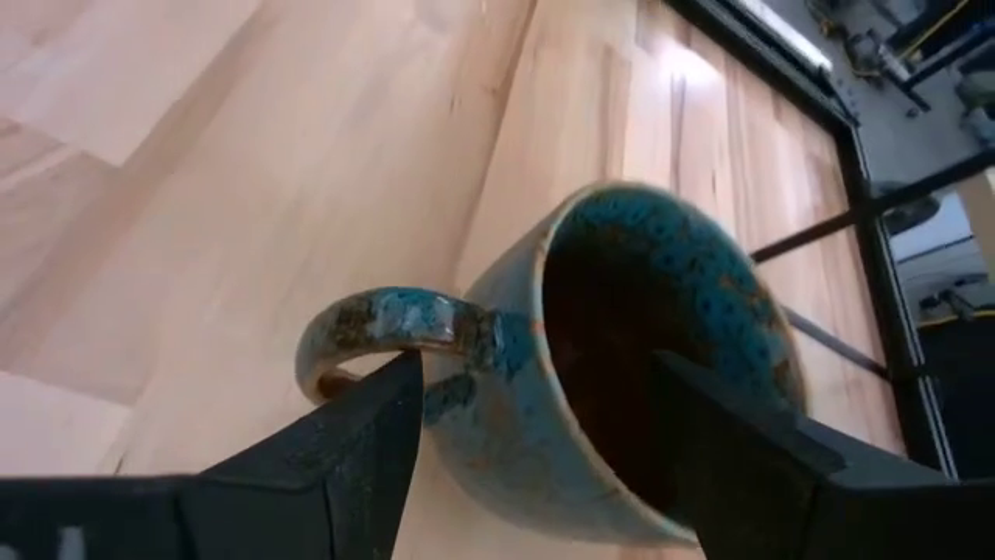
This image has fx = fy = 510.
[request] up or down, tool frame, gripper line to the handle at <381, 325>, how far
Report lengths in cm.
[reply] 1.0 cm up
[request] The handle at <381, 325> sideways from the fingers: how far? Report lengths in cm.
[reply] 3.4 cm left
